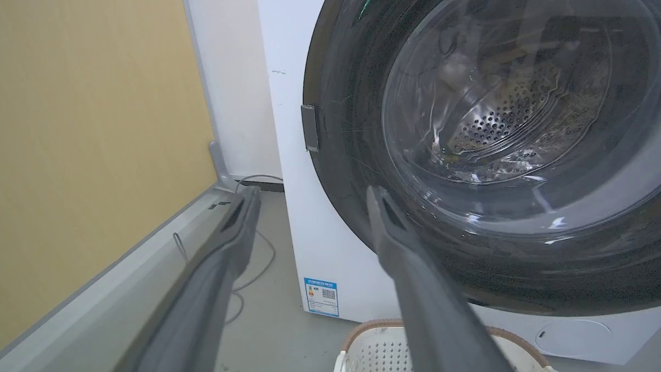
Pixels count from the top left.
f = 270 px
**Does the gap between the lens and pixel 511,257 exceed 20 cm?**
yes

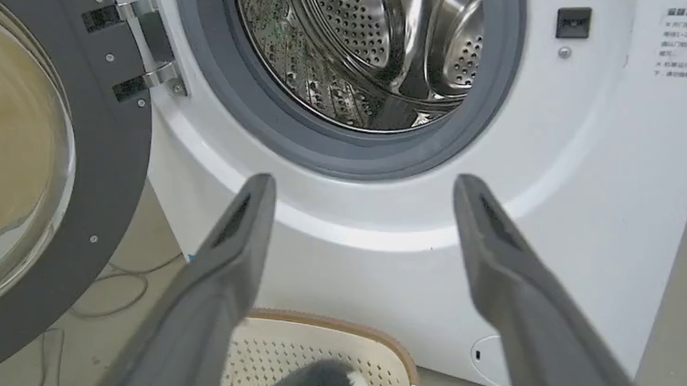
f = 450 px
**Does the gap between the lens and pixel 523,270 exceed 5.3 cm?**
yes

